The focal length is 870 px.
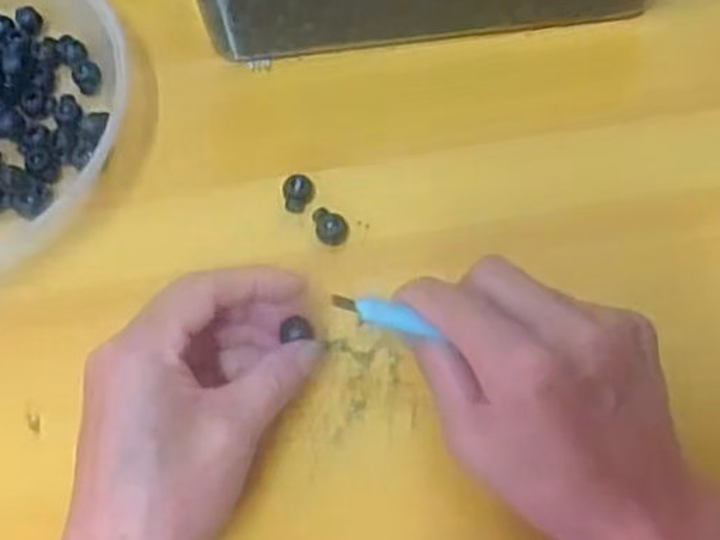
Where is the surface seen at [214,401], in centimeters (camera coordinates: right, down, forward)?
(-5.6, 5.1, 33.2)

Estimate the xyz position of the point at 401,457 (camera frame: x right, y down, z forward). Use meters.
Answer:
(0.018, 0.084, 0.391)

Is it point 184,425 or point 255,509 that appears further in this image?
point 255,509

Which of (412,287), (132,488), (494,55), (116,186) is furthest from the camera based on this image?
(494,55)

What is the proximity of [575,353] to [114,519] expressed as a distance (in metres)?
0.177

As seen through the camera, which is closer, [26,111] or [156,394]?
[156,394]

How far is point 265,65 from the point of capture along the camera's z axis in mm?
488

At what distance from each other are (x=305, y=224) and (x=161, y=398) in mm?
152

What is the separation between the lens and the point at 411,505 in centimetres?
38.3

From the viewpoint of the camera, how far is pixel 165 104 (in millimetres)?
475

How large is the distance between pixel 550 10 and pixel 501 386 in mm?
256

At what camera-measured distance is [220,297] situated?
34.5 centimetres

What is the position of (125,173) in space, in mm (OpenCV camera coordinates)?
(-125, -51, 452)

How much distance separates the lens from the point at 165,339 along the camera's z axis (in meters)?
0.325

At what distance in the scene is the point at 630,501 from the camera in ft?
1.077

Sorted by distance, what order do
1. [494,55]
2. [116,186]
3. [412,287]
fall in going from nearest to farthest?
[412,287]
[116,186]
[494,55]

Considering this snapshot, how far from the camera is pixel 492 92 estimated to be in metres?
0.516

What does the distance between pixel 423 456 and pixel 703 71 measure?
280mm

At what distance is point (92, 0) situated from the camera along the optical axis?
0.451 metres

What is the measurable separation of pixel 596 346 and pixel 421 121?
8.93 inches

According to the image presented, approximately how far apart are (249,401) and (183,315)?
0.140 ft

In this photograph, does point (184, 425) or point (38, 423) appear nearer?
point (184, 425)

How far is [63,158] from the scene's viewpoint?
444mm
